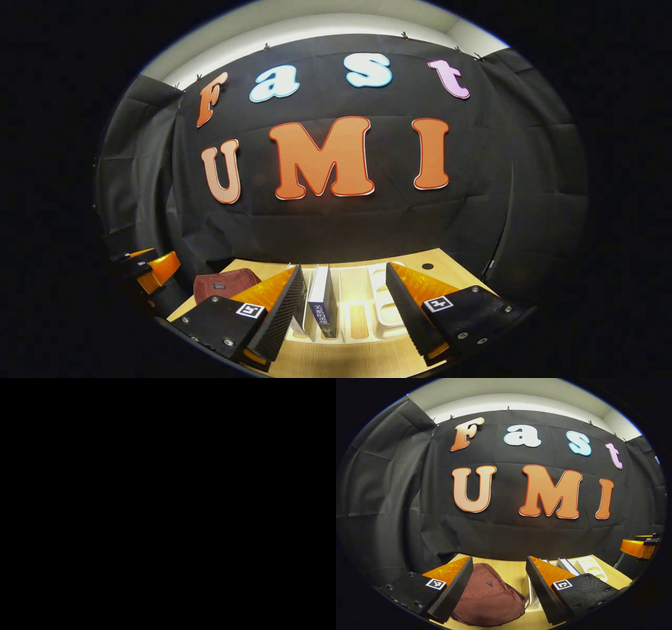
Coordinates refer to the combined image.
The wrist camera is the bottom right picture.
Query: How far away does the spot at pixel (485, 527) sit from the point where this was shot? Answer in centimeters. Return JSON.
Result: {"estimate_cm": 64}
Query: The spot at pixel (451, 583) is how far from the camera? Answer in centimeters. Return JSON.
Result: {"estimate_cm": 6}
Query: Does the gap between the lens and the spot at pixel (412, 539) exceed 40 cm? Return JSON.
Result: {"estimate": true}
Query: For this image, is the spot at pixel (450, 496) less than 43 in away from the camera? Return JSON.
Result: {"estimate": true}
